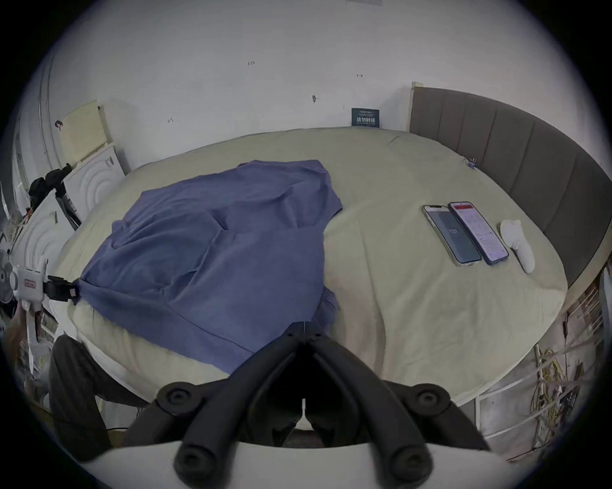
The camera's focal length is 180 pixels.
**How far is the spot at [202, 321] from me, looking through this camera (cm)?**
17.7 centimeters.

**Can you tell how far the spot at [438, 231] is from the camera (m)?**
0.259 meters.

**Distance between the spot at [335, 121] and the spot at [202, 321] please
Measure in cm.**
115.6 centimeters.

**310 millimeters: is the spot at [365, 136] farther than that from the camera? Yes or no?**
Yes.

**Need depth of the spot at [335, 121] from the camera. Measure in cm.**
92.1 centimeters.

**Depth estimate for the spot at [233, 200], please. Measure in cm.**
33.9 centimeters.

